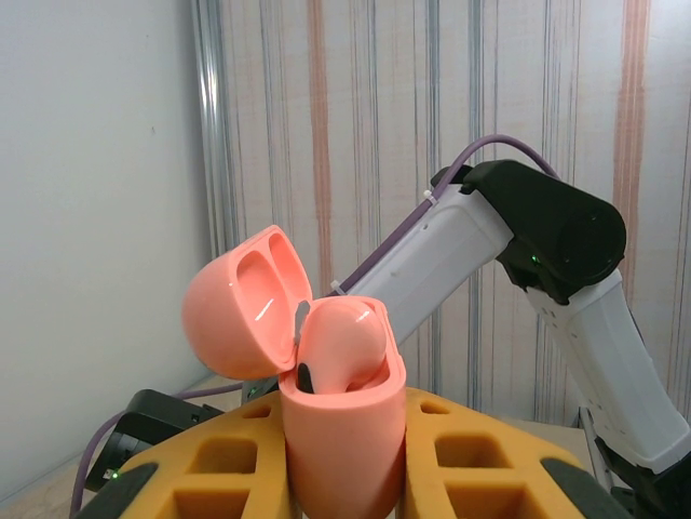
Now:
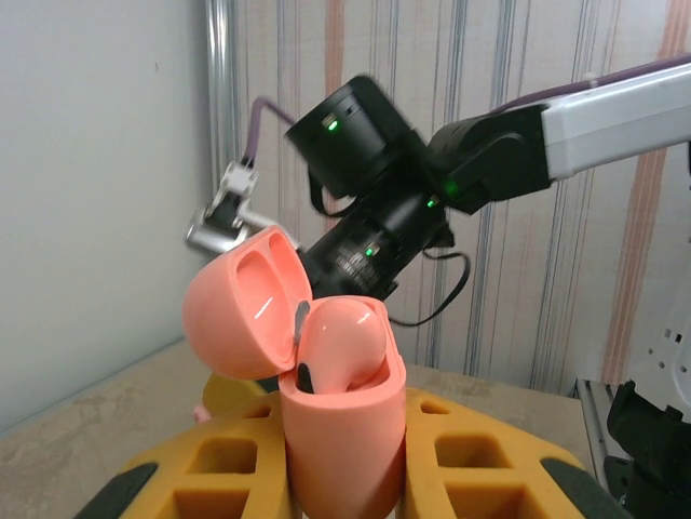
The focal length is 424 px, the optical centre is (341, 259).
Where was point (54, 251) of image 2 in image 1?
[59, 312]
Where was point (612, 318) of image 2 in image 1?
hidden
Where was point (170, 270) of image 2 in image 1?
[172, 322]
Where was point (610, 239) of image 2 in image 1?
hidden
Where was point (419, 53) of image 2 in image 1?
[398, 103]
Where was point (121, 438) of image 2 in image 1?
hidden
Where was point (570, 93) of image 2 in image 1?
moved
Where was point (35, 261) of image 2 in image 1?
[40, 323]
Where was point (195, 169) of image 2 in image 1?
[193, 222]
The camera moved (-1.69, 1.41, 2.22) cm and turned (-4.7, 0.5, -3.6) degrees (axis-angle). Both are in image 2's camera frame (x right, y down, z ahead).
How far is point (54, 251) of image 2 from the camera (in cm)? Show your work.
In image 1: (59, 312)
Lens distortion: small
Corrected for the turn = (59, 312) rotated by (4.7, -0.5, 3.6) degrees = (53, 259)
Disparity in y = 259 - 251 = 8 px, too small to triangulate
Estimated depth ~ 67.7 cm
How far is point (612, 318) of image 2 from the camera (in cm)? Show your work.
In image 1: hidden, so can't triangulate
Estimated depth ~ 69.2 cm
